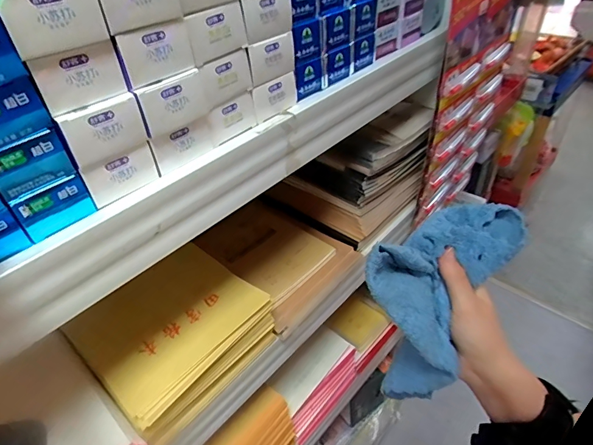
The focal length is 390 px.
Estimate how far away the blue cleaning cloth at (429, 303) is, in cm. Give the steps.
Edges: (488, 203), (391, 398)
True span ~ 19.6 cm
Span in the image = sqrt((488 - 391)**2 + (398 - 203)**2) = 218 px
Depth = focal length * true span / span in the image = 390 * 19.6 / 218 = 35.1 cm
